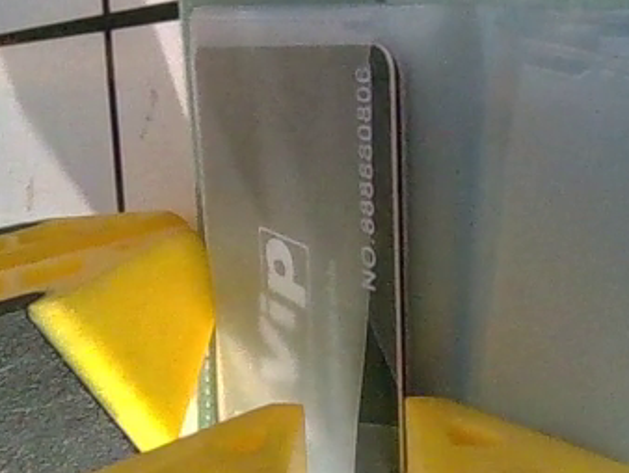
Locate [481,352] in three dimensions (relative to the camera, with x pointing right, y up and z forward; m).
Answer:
(0.022, -0.015, 0.096)

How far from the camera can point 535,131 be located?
8.3 cm

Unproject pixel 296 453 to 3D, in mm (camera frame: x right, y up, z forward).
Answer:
(-2, -24, 85)

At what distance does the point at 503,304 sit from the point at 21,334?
0.069 metres

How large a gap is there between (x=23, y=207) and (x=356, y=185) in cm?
17.0

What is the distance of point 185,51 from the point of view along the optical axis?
0.148 m

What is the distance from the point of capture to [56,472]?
11.7 centimetres

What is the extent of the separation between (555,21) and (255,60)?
4.9 cm

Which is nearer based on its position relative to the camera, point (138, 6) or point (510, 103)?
point (510, 103)

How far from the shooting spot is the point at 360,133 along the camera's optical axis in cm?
9.6

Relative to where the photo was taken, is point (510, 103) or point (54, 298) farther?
point (54, 298)

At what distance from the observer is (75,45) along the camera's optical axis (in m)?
0.188

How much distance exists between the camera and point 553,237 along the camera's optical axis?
0.277 feet

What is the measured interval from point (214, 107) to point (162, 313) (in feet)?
0.119

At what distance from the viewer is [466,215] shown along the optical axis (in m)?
0.093

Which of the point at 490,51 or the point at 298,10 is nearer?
the point at 490,51

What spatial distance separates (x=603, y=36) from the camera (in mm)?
75
